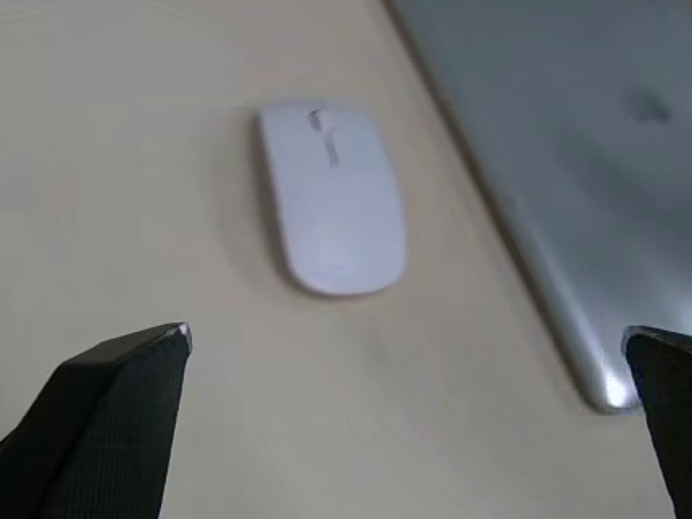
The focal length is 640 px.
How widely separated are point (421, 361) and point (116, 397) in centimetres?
19.7

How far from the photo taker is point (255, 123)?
31.3 cm

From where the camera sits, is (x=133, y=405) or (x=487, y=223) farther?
(x=487, y=223)

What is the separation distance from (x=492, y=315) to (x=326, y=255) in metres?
0.079

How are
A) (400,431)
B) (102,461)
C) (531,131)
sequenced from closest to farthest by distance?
1. (102,461)
2. (400,431)
3. (531,131)

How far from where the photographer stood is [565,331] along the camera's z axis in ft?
0.921

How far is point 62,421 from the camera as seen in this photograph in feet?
0.222

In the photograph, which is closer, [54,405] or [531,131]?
[54,405]

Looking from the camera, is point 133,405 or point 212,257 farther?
point 212,257

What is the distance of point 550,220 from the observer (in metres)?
0.312

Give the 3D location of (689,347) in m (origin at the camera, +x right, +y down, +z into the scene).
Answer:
(0.047, 0.012, 0.085)

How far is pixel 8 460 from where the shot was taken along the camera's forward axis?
6.4 cm

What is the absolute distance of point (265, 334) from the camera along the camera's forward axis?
0.251 m

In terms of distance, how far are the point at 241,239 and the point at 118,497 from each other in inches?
8.07

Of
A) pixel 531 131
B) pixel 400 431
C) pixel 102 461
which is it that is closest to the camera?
pixel 102 461

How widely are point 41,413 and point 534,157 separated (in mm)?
300

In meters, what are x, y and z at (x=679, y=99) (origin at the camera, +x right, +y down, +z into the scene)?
(0.203, -0.097, 0.388)

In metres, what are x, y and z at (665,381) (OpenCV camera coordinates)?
(0.046, 0.018, 0.091)

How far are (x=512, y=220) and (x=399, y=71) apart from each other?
112mm

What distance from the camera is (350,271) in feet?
0.888

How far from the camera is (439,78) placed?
354 millimetres

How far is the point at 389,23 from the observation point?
38.4 centimetres
